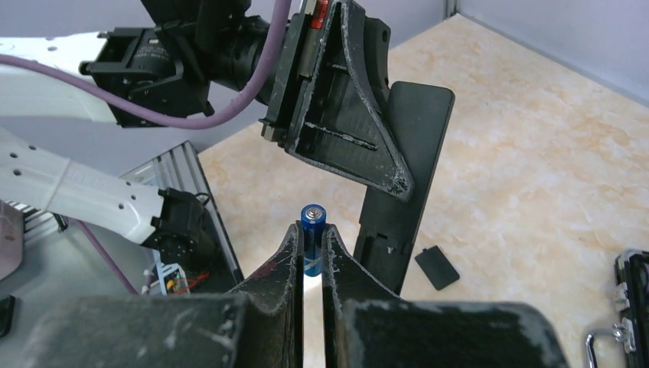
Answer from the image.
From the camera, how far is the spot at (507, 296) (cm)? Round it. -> About 43 cm.
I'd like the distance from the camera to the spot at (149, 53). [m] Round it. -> Estimated at 0.25 m.
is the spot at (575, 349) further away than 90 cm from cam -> no
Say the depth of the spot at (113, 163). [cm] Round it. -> Looks like 70 cm.
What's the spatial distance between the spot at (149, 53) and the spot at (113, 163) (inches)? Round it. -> 22 in
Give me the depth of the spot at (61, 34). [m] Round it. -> Roughly 0.52 m from the viewpoint.
